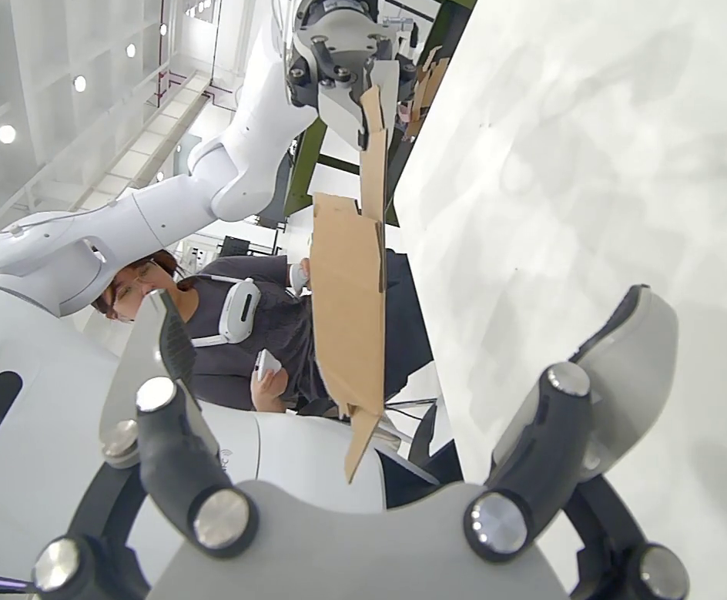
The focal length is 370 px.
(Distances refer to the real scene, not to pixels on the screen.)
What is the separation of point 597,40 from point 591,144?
0.326 ft

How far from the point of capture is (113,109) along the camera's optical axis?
17.616 feet

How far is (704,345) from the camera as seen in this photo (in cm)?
19.3

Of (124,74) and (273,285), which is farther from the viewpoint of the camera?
(124,74)

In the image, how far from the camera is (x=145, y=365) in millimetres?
91

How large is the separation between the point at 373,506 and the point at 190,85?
7712 mm

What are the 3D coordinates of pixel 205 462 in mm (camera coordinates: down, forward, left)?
(30, 72, 30)

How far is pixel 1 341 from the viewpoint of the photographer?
340 millimetres

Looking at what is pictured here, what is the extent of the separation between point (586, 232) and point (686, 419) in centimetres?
15.0

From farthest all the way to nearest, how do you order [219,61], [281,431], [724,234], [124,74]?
[219,61] → [124,74] → [281,431] → [724,234]

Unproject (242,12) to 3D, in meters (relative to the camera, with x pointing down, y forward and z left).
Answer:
(-4.820, 5.640, 2.068)

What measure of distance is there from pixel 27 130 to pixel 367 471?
600.4cm

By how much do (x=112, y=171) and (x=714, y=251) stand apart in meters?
7.11

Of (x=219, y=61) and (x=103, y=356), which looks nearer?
(x=103, y=356)

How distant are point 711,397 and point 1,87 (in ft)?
19.64

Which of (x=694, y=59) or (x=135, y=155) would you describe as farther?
(x=135, y=155)

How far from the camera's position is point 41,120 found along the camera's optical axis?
4.35 meters

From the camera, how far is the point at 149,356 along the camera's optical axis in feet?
0.30

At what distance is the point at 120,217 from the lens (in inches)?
19.39

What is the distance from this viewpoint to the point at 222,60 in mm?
6168

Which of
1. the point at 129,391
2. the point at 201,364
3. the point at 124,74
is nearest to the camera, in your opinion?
the point at 129,391

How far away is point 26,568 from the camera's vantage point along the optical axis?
320mm

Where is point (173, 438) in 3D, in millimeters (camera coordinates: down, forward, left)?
(27, 73, 37)
